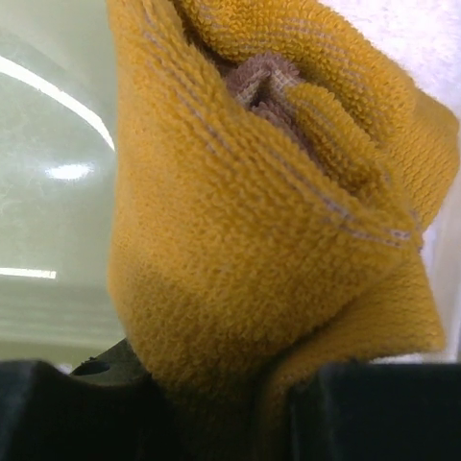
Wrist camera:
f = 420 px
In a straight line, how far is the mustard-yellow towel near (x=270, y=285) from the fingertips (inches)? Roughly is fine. 3 inches.
